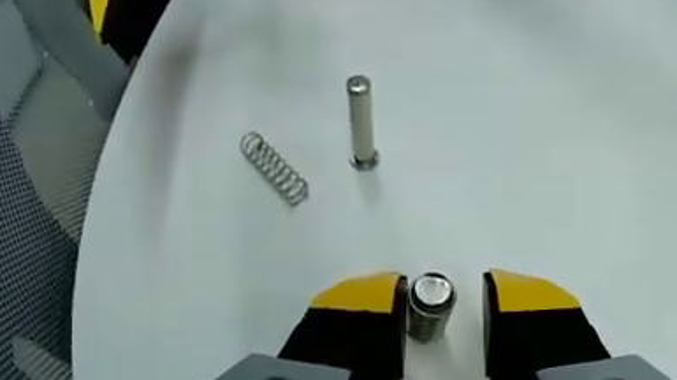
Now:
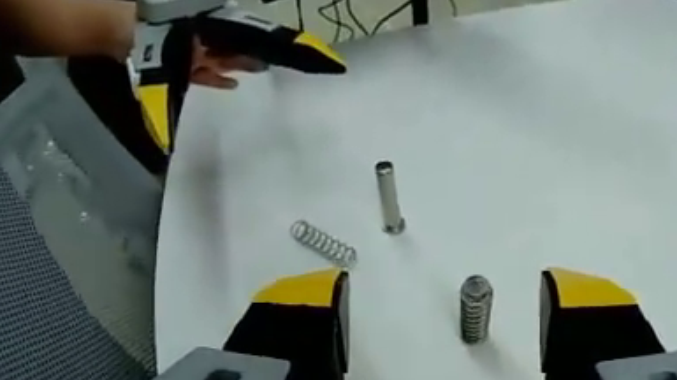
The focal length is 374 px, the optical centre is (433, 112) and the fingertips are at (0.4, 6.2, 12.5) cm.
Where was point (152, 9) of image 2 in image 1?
out of view
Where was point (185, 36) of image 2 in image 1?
out of view
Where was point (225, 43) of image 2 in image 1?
out of view
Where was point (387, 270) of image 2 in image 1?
[341, 215]
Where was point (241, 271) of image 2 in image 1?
[184, 180]
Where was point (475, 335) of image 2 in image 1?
[428, 337]
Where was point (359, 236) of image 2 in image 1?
[317, 166]
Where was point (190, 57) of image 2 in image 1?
out of view
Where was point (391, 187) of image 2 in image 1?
[366, 110]
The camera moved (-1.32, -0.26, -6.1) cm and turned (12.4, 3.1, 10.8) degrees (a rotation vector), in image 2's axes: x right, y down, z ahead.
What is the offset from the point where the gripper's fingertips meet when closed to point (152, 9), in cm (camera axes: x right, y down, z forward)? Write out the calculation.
Same point in image 1: out of view, so can't triangulate
Depth ~ 20.4 cm
Right of the camera ~ -20.1 cm
Down from the camera ~ -7.4 cm
From the fingertips = (right, down, depth) - fingertips = (-20.1, -7.4, 20.4) - (0.4, 6.2, 12.5) = (-20.5, -13.6, 7.9) cm
Would the fingertips close on that exact spot? no
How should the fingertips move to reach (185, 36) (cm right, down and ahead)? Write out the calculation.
Same point in image 1: out of view, so can't triangulate
Depth ~ 22.9 cm
Right of the camera ~ -18.4 cm
Down from the camera ~ -5.7 cm
From the fingertips = (right, down, depth) - fingertips = (-18.4, -5.7, 22.9) - (0.4, 6.2, 12.5) = (-18.8, -11.9, 10.4) cm
Would the fingertips close on that exact spot? no
